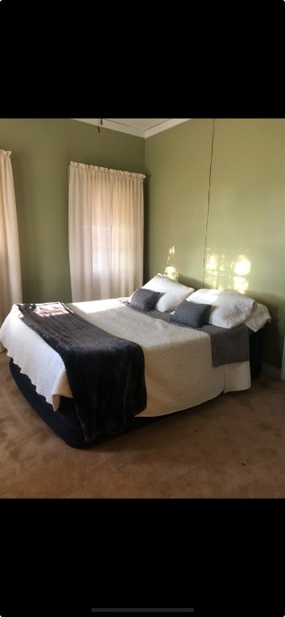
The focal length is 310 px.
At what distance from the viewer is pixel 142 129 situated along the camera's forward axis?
4.10 metres

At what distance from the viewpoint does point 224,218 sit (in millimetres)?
3213

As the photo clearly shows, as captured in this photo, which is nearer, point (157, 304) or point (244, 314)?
point (244, 314)

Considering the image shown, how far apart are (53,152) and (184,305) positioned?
2401 millimetres

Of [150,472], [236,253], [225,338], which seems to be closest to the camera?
[150,472]

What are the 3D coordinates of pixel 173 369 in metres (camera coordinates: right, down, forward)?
(0.22, 0.43, 2.13)

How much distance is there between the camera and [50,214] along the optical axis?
3.65 m

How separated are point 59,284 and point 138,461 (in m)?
2.60

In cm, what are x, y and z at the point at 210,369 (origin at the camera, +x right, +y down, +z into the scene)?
(52, 47, 235)

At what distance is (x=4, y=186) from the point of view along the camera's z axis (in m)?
3.21

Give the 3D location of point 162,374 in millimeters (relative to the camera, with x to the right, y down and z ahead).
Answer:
(135, 454, 2084)

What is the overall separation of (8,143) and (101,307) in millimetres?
2031

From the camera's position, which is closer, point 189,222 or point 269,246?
point 269,246

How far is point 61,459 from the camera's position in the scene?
178cm

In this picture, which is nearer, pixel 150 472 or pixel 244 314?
pixel 150 472

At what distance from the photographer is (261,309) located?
2.73 metres

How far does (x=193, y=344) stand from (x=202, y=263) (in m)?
1.54

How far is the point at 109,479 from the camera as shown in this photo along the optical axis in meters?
1.63

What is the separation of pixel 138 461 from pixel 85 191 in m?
3.09

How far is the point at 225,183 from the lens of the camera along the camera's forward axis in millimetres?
3150

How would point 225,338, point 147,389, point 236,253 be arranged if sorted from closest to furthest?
point 147,389
point 225,338
point 236,253

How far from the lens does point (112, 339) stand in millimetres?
2139

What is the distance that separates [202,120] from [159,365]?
279cm
